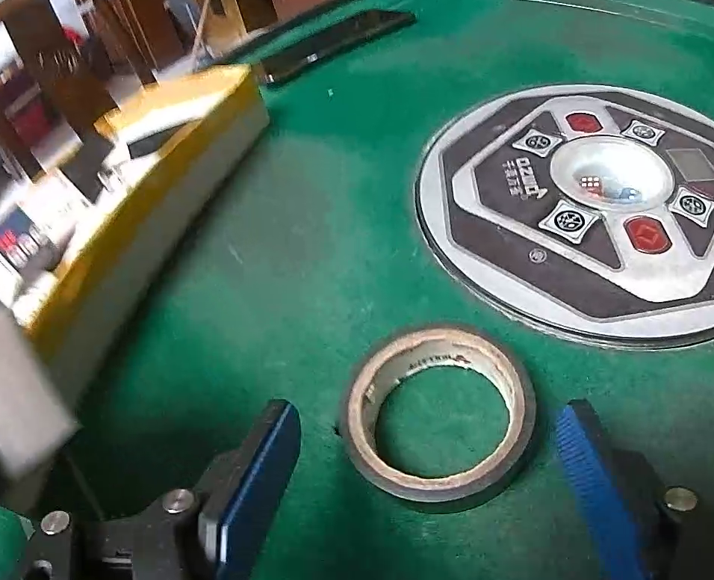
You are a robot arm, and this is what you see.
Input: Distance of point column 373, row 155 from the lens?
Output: Estimated at 247 mm.
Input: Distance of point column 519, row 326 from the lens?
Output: Estimated at 156 mm.
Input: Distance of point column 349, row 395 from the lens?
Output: Estimated at 140 mm.
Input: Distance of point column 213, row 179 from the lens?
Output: Estimated at 259 mm.
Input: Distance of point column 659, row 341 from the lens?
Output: Estimated at 134 mm.
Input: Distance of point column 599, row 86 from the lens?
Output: Estimated at 246 mm.
